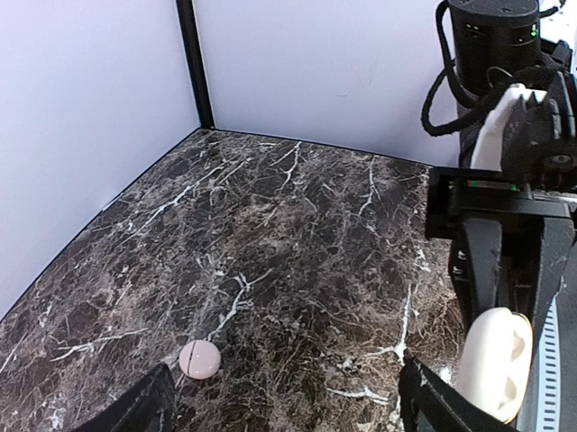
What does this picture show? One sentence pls It shows a dark marbled tabletop with a small round pink object on it and a black robot arm with a white-tipped gripper on the right.
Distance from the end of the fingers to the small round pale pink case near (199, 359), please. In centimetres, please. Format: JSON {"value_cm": 27.2}
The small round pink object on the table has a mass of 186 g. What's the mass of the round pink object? The round pink object has a mass of 186 g.
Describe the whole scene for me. A dark marble-patterned surface with white veining fills most of the view, with pale walls or panels behind it and a black post where they meet. A small round pale pink object sits on the surface left of centre. On the right is a black robot arm with cables and a white-tipped gripper, and dark gripper fingers poke in at the bottom edge.
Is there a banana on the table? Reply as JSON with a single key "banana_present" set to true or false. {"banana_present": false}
